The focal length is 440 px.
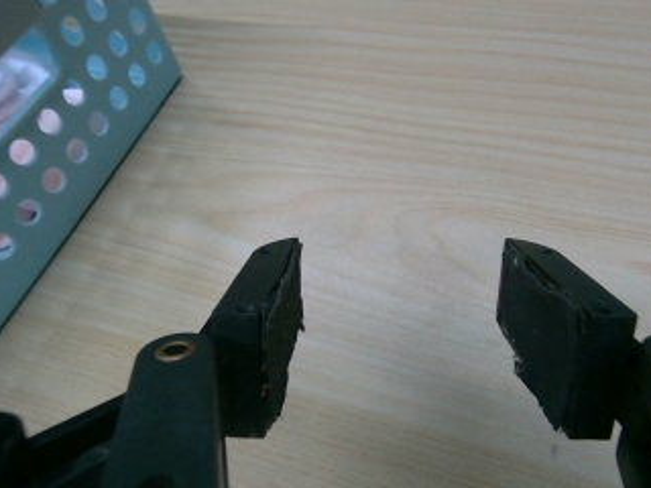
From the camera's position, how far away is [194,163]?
199 millimetres

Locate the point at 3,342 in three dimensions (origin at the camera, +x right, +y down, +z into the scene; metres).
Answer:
(-0.116, 0.036, 0.169)

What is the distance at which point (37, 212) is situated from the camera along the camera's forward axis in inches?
6.79

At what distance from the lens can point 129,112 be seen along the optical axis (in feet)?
0.661

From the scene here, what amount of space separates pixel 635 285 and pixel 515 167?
0.196ft

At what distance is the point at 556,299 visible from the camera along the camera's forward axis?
7.3 cm

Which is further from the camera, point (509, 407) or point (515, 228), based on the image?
point (515, 228)

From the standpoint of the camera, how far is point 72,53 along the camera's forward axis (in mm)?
169

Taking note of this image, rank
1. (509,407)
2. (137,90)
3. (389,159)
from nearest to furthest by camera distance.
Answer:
(509,407) → (389,159) → (137,90)

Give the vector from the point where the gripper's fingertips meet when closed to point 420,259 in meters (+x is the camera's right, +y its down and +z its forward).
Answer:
(0.016, -0.001, 0.044)

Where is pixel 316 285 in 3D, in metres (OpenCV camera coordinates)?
(-0.003, 0.015, 0.157)

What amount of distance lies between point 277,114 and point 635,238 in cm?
15.4

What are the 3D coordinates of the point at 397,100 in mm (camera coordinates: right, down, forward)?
(33, -65, 197)

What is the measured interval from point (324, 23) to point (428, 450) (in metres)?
0.211

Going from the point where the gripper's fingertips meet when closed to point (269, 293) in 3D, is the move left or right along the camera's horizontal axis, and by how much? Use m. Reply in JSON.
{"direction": "left", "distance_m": 0.028}

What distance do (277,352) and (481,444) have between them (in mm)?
78

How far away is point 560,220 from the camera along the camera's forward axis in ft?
0.498

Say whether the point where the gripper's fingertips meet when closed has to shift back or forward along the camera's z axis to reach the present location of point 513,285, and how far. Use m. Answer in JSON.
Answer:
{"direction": "back", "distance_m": 0.022}

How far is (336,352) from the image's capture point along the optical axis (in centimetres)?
14.4

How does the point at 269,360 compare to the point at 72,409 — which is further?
the point at 72,409

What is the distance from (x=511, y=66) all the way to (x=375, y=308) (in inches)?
5.21

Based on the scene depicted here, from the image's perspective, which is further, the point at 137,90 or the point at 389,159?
the point at 137,90

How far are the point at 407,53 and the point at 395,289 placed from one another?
0.125 metres

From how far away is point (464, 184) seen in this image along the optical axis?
0.550 ft

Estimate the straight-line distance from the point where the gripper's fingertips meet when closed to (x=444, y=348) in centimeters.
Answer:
4.2

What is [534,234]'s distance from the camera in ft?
0.497

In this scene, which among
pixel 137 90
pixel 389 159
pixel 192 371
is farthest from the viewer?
pixel 137 90
